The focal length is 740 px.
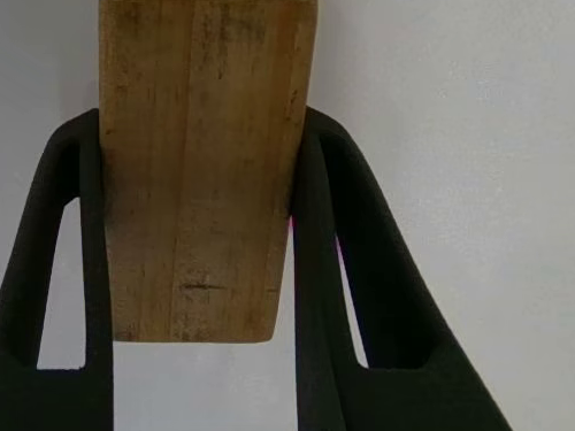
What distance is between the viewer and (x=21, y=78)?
16.9 centimetres

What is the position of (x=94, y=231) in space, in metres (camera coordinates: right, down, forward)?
(-0.032, 0.003, 0.120)

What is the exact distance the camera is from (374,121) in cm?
19.8

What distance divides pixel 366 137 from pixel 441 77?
0.076 feet

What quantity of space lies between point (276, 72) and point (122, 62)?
0.088 ft

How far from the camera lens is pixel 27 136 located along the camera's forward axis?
17.6 centimetres

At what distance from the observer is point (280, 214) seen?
14.5 cm

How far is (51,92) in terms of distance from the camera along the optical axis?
17.2 centimetres

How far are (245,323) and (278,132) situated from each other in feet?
0.146

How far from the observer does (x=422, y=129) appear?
0.664 feet

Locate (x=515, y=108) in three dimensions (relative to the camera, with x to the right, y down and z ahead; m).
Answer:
(0.057, -0.028, 0.207)

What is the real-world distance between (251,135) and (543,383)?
15.8cm

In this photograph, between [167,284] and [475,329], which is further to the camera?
[475,329]

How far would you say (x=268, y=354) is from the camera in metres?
0.222

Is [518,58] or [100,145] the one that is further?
[518,58]

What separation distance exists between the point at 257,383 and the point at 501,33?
11.7 cm

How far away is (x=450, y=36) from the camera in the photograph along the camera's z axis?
19.3 centimetres

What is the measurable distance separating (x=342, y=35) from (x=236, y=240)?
6.6 centimetres

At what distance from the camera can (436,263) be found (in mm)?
222

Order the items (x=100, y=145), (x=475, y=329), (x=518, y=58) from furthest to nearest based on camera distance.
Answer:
(x=475, y=329), (x=518, y=58), (x=100, y=145)

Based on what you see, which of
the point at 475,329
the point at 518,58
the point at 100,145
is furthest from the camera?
the point at 475,329

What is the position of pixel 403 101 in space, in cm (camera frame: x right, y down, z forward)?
(2.8, -2.9, 19.8)
